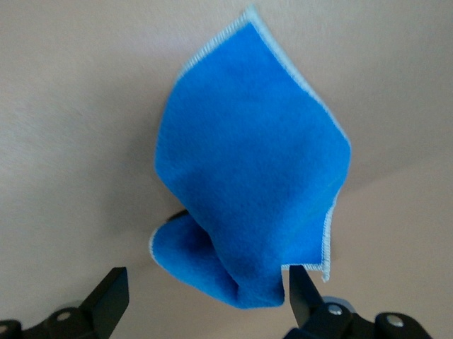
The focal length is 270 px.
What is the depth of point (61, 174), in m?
0.198
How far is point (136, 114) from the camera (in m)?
0.185
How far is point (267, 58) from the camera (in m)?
0.175
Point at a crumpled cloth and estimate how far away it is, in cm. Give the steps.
Position in the image: (255, 170)
Opposite edges: (225, 302), (274, 40)
Size in pixels = sqrt((274 - 225)^2 + (302 - 40)^2) = 267 px
Physical size: about 16.0 cm
Depth = focal length * physical size / size in pixels = 270 * 16.0 / 267 = 16.2 cm
